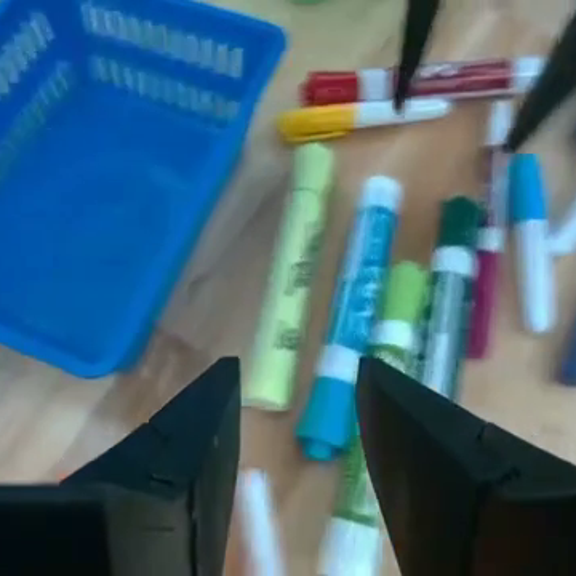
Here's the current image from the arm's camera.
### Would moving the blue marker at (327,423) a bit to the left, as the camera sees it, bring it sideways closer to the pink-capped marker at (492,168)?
No

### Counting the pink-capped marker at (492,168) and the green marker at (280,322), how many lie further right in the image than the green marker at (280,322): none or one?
One

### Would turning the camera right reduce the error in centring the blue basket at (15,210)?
No

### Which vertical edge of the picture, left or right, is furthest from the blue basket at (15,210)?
Right

